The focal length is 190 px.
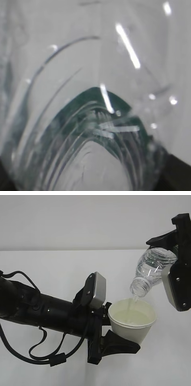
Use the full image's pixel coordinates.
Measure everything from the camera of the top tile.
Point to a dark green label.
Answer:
(91, 107)

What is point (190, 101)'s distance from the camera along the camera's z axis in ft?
1.022

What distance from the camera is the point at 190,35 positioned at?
31.5 cm

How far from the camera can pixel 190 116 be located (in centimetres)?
31.2

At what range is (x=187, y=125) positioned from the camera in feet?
1.020

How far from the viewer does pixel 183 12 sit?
319 mm
